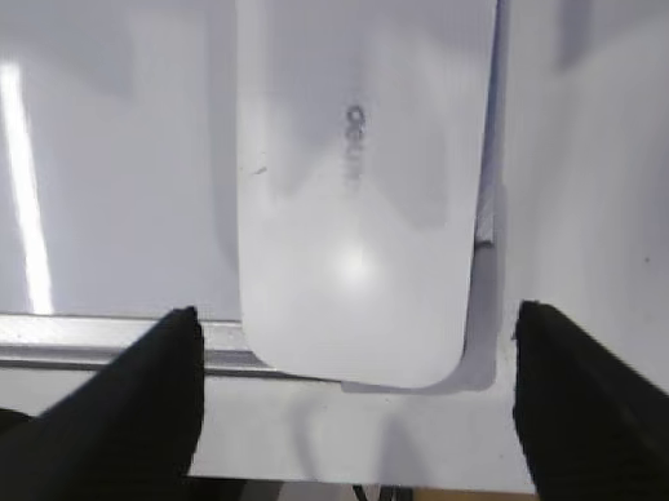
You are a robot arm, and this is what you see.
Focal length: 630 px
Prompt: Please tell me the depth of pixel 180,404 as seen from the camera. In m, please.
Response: Roughly 0.11 meters.

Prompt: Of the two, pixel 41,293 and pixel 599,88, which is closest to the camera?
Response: Pixel 599,88.

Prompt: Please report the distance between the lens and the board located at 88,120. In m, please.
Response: Roughly 0.20 meters.

